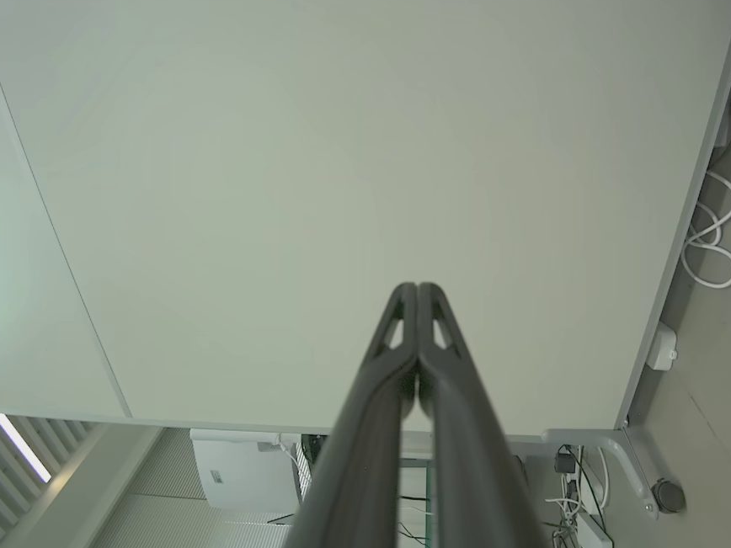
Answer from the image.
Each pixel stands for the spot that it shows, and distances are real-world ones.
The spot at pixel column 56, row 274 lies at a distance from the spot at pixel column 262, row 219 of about 41.8 centimeters.
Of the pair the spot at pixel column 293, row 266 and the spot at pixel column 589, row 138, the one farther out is the spot at pixel column 293, row 266.
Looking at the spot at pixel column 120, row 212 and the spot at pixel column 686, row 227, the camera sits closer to the spot at pixel column 686, row 227.
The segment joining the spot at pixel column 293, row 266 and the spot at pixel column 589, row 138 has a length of 56.1 centimeters.
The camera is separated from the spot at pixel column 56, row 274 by 83.3 centimeters.
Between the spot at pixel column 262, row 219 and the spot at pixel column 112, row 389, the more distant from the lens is the spot at pixel column 112, row 389.
